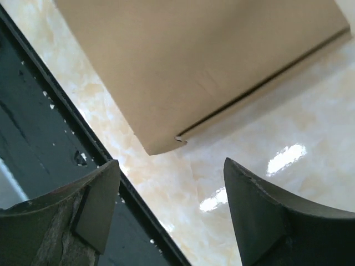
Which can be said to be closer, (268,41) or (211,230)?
(268,41)

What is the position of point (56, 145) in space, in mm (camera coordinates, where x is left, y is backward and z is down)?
(139, -249, 12)

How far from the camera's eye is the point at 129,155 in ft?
0.741

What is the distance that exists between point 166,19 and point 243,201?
0.135 m

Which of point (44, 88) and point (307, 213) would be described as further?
point (44, 88)

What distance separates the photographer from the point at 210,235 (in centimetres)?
21.4

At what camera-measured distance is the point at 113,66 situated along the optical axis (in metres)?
0.175

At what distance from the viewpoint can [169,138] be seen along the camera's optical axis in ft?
0.565

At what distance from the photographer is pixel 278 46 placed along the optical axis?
0.462 ft

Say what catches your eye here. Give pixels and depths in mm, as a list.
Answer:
- box [183, 66]: 160 mm

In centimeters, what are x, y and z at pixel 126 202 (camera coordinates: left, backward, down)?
(5.6, -23.6, 7.4)

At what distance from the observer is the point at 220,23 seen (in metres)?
0.149

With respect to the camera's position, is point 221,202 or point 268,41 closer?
point 268,41

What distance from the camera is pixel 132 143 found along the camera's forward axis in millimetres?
223

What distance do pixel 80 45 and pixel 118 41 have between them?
3.6cm

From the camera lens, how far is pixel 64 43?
0.742 ft

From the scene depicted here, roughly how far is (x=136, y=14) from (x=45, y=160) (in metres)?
0.198

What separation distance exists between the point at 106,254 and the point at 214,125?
0.644 ft
